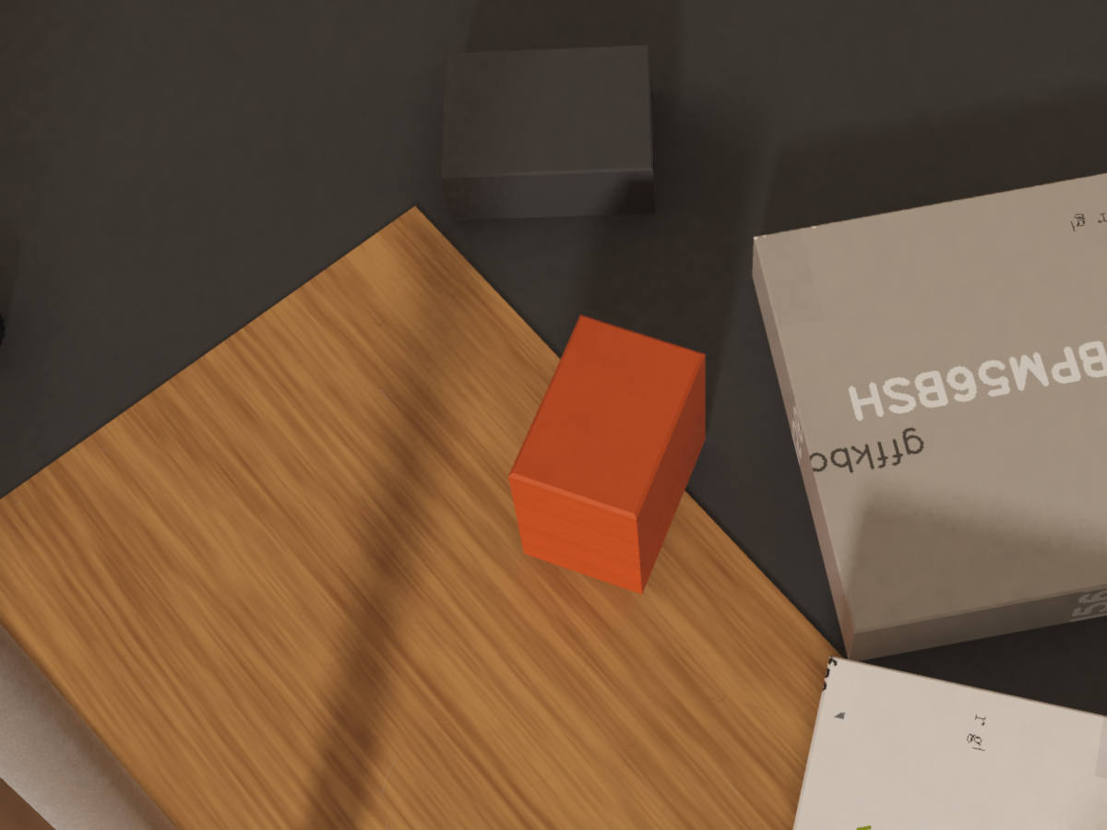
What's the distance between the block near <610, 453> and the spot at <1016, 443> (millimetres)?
128
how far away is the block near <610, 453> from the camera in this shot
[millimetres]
589
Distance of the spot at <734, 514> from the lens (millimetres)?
644
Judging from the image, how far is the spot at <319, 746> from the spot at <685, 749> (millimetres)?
111
